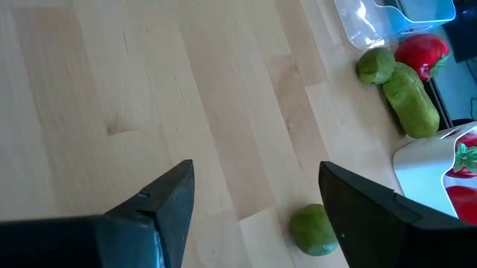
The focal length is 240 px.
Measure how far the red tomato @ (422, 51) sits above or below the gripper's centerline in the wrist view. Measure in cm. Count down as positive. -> -4.6
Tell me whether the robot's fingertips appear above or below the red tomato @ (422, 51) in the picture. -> below
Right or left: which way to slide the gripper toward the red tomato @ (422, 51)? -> right
